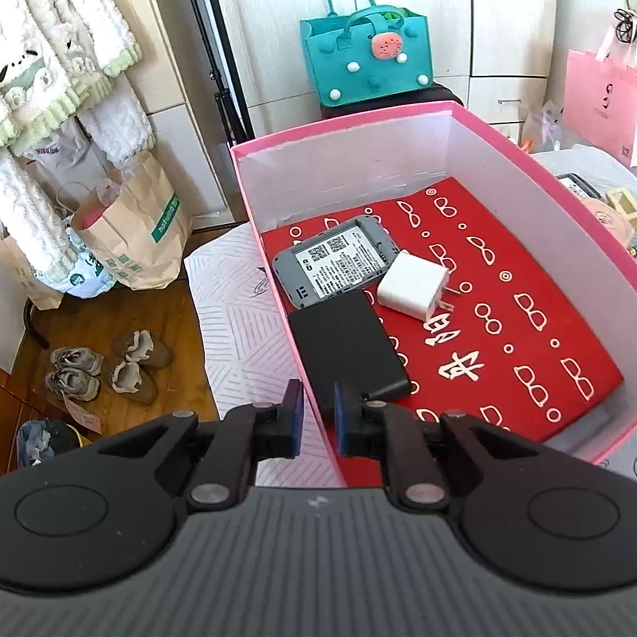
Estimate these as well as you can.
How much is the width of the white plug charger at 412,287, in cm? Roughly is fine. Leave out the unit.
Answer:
5
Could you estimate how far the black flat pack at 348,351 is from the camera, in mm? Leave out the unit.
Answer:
243
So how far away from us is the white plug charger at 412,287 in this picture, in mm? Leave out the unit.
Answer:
257
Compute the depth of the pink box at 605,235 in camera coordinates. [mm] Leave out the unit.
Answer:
173
